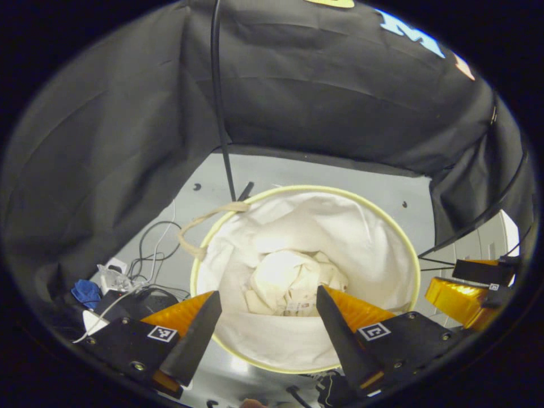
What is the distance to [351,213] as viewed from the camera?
1.121 feet

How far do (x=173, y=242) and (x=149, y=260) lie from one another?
0.547ft

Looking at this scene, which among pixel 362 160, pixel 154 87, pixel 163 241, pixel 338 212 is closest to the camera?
pixel 338 212

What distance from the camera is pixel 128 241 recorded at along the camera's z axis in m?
0.71

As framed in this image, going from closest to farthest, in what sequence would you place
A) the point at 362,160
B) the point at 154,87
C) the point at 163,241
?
the point at 154,87 → the point at 163,241 → the point at 362,160

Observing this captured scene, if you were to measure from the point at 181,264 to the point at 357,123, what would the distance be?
45.15 inches

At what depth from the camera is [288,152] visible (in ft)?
3.42

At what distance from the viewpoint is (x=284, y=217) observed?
0.37 meters

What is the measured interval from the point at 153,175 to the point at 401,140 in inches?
52.74

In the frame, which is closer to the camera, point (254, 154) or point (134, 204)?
point (134, 204)

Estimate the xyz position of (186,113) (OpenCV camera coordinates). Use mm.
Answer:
(-425, -521, 734)

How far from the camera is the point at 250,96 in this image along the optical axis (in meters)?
0.71

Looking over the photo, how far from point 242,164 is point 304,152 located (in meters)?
0.38

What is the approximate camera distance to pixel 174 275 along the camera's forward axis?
0.67m

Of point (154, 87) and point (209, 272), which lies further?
point (154, 87)

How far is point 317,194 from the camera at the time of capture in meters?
0.32

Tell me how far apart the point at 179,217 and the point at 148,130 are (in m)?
0.52

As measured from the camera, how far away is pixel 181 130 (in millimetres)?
762

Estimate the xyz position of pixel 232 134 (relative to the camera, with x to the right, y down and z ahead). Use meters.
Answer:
(-0.227, -0.458, 0.953)

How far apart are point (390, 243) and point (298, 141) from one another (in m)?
0.83

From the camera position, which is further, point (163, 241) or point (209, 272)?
point (163, 241)

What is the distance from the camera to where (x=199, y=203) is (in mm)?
892

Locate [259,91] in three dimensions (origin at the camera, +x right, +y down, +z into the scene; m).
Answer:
(-0.051, -0.582, 0.675)
